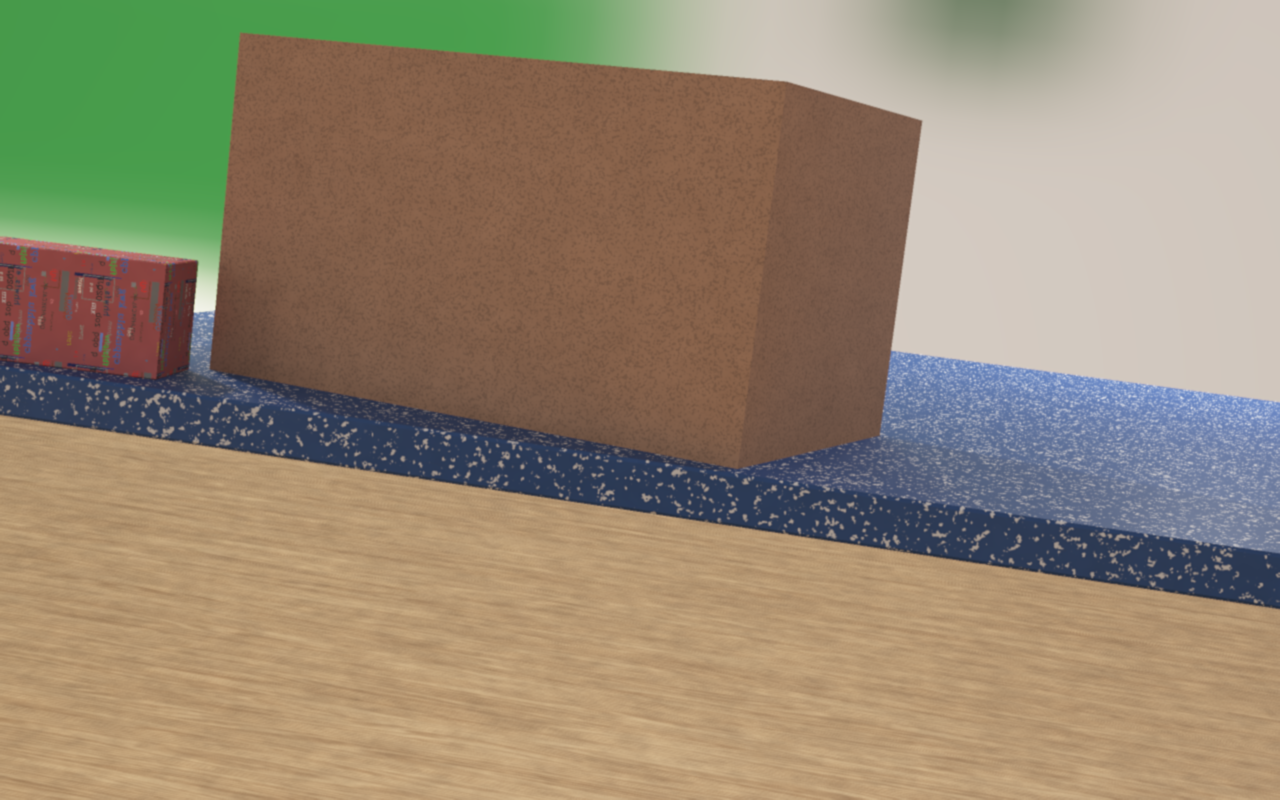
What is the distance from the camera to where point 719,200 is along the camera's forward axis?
102.7 centimetres

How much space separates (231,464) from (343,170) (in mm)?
4320

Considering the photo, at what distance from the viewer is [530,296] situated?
108.4 centimetres

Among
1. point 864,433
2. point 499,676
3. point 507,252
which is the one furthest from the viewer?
point 499,676

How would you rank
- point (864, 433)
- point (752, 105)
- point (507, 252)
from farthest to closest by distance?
point (864, 433), point (507, 252), point (752, 105)

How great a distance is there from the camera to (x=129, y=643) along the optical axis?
3.36 metres

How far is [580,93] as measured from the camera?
1.06 metres

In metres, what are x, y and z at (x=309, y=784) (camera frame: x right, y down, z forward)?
(-0.501, 0.582, 2.735)

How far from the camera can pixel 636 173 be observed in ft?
3.44

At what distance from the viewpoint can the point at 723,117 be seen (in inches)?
40.29

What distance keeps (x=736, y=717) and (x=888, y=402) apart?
6.396 ft

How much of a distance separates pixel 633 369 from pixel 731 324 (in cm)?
6.8

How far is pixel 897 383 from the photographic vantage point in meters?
1.68

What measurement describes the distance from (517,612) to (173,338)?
2.86 m

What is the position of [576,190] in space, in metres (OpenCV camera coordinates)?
(-0.038, -0.124, 1.066)

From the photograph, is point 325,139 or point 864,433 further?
point 864,433

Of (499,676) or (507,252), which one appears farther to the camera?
(499,676)

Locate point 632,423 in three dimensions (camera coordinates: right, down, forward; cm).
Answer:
(-0.4, 1.4, 105.9)

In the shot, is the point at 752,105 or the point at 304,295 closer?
the point at 752,105

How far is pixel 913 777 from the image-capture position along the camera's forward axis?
3.12 meters

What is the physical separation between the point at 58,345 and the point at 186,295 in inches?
3.39

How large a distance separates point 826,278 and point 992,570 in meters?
4.11

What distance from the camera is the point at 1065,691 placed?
3.84 meters
